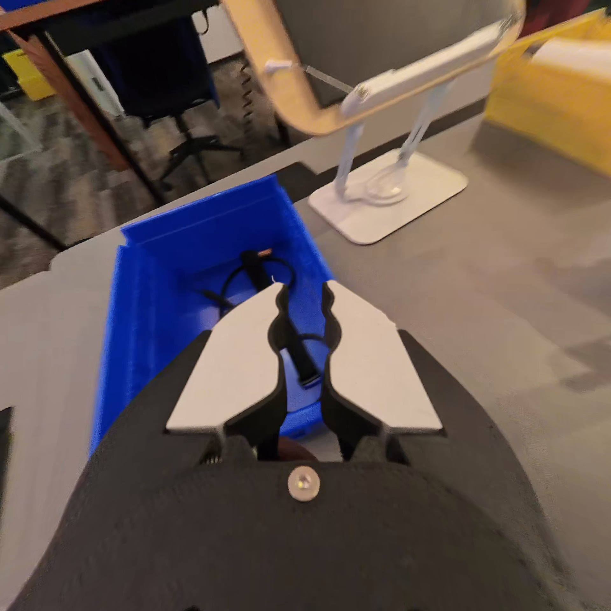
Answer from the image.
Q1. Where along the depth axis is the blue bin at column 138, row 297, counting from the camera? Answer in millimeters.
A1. approximately 292 mm

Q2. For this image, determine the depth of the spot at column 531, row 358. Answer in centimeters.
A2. approximately 26.0 cm

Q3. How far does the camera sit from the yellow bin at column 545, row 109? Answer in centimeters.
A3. approximately 40.7 cm

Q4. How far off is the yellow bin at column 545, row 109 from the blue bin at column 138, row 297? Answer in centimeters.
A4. approximately 65.7 cm

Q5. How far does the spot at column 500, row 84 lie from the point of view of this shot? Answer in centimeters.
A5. approximately 45.2 cm

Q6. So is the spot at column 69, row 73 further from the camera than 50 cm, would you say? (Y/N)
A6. Y

